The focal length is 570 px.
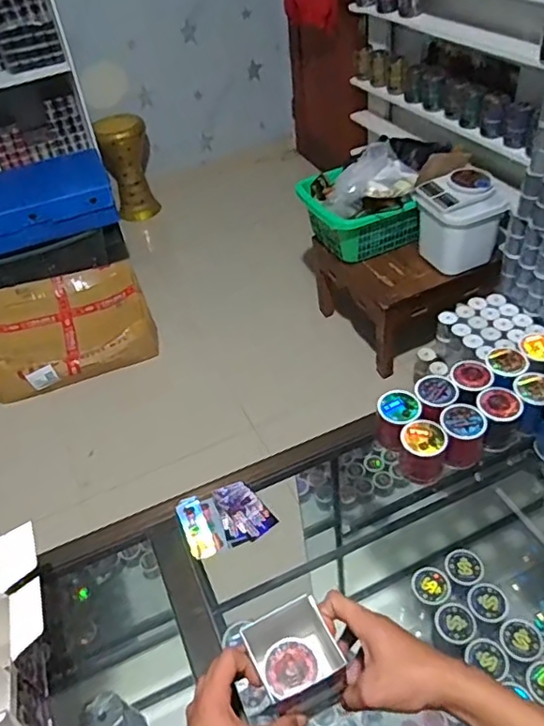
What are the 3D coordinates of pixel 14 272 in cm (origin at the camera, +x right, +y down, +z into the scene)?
(-105.8, -37.2, 234.4)

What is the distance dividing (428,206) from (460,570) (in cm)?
121.3

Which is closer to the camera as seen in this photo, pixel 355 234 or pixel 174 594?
pixel 174 594

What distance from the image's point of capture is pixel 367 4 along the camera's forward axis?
2069 mm

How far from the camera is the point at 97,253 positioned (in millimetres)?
2388

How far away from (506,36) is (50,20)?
177.9 centimetres

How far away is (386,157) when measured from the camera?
185.6 centimetres

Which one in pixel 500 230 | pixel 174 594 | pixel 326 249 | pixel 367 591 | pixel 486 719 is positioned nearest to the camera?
pixel 486 719

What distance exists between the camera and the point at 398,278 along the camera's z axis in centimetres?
182.6

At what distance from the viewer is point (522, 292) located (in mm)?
1647

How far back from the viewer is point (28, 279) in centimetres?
240.3

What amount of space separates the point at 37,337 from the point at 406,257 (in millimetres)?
1391

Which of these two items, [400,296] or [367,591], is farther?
[400,296]

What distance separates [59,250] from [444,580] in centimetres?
204.2

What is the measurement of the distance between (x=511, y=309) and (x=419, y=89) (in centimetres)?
89.3

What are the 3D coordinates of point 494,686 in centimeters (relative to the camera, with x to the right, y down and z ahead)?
(18.2, 26.4, 46.6)

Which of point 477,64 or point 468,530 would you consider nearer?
point 468,530

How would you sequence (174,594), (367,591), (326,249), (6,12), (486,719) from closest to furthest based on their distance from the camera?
(486,719) < (174,594) < (367,591) < (326,249) < (6,12)

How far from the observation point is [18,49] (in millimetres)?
2372

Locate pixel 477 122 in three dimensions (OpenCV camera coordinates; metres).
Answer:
(0.662, -0.773, 1.833)

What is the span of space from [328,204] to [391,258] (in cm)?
27.5

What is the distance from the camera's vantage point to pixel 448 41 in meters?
1.87

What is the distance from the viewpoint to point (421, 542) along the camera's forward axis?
1.26 metres
